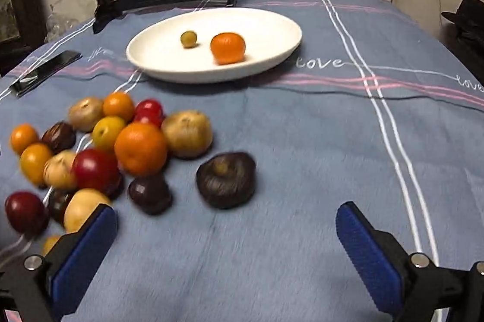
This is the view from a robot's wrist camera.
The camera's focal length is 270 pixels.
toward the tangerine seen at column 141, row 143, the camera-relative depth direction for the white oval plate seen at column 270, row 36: closer
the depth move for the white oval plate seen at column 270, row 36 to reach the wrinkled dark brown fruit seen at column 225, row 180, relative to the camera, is closer
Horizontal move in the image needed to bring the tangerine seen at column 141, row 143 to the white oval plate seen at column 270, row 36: right.
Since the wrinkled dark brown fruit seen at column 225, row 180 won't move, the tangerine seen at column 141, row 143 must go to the right in the image to meet it.
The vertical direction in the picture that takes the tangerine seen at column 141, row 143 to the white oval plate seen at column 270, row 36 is up.
